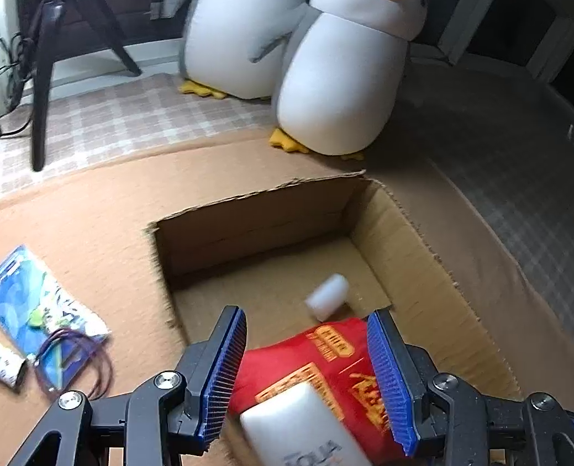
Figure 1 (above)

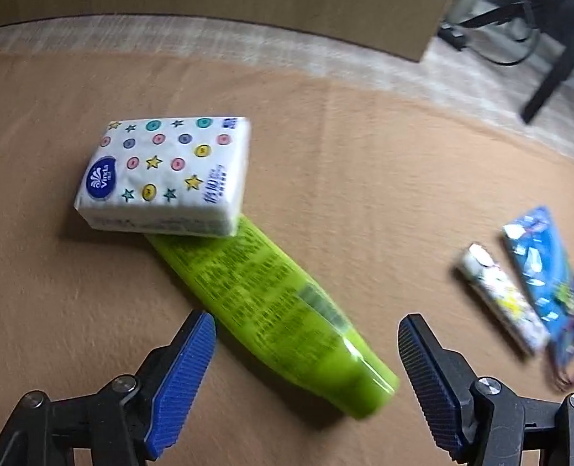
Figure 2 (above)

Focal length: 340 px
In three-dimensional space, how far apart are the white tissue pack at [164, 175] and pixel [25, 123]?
0.143 metres.
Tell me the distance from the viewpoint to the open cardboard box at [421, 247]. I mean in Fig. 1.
0.230 metres.
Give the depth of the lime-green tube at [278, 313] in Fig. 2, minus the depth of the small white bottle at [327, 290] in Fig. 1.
-0.098 metres.
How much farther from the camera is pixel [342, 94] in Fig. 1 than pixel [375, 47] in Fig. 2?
0.043 metres.
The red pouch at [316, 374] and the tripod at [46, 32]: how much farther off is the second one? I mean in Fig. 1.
0.039 metres.
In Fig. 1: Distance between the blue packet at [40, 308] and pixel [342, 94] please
0.299 metres.
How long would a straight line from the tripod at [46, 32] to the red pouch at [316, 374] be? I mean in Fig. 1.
0.353 metres.
